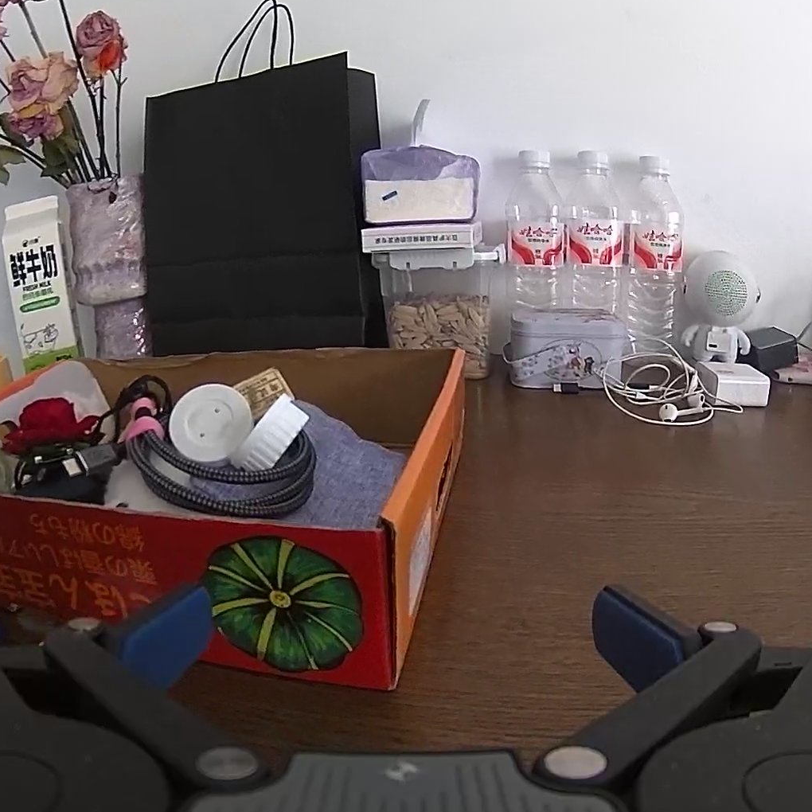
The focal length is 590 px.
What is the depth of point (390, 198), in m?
0.487
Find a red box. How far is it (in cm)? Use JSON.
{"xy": [51, 556], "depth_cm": 20.4}
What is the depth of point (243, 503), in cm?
23.3
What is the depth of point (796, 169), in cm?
49.5
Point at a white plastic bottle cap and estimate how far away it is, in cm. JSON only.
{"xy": [285, 419], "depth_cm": 24.9}
